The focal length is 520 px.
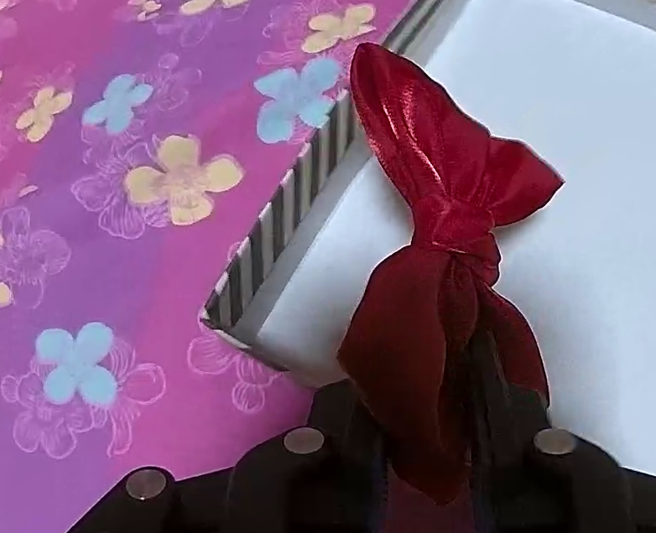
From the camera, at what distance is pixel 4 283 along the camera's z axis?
0.642 ft

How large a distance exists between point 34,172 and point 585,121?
0.253 meters

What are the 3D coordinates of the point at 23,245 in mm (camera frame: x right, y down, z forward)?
(-135, -6, 199)

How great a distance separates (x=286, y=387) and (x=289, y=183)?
64 millimetres

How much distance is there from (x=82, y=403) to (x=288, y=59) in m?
0.171

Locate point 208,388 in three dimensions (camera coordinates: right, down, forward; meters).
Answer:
(-0.041, 0.041, 0.168)

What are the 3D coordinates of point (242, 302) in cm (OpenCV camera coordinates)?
(-2.6, 1.1, 15.7)

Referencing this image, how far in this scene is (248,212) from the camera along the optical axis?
19.4 centimetres

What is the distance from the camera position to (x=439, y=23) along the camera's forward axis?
0.205 m

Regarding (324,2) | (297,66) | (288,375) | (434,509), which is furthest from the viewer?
(324,2)

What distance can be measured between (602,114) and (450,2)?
3.36 inches

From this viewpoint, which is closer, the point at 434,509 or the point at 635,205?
the point at 434,509

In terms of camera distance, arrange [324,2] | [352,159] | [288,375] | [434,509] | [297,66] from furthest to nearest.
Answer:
[324,2]
[297,66]
[352,159]
[288,375]
[434,509]

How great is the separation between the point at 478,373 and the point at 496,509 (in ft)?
0.099

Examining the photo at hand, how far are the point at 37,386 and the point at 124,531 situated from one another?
0.144 metres

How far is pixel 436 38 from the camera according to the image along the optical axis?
20.7 centimetres

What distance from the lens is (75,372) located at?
17.7cm

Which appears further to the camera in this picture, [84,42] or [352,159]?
[84,42]

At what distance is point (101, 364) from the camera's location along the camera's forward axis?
0.177 metres

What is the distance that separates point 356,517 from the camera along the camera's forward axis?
6.8 cm

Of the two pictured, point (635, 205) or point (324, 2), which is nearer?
point (635, 205)

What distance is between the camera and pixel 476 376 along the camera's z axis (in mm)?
92

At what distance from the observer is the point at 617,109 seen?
7.29 inches
